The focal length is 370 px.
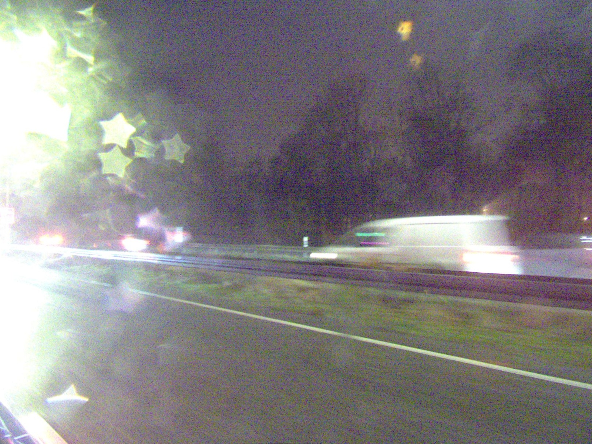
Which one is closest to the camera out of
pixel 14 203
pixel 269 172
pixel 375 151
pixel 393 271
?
pixel 393 271

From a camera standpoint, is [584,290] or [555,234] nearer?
[584,290]

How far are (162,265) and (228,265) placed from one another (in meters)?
2.87

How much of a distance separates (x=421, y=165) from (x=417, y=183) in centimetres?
152

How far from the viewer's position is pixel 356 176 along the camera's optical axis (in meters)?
38.6

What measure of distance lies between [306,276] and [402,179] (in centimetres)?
2652

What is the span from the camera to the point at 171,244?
29.2 metres

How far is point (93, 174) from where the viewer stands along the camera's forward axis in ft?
183

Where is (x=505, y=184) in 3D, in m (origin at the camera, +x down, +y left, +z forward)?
(-1.98, -11.48, 20.67)

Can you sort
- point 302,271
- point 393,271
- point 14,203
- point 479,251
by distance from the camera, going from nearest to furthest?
point 393,271, point 302,271, point 479,251, point 14,203

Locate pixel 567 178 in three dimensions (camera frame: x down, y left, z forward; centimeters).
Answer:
(-200, -1269, 1772)

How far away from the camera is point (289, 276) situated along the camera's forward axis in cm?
763

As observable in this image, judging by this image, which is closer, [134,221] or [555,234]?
[555,234]

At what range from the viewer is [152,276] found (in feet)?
34.5

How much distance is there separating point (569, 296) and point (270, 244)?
71.6 feet

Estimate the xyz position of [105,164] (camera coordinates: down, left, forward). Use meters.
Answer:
(-10.00, 34.38, 65.41)

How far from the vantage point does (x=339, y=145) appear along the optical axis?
38.4m

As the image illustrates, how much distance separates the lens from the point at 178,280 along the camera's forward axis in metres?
9.84

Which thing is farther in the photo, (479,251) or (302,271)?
(479,251)

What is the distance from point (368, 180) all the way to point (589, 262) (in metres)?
43.6

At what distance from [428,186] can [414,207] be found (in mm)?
4040

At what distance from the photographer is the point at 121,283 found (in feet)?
33.0

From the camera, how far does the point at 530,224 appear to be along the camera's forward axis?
7.65 meters
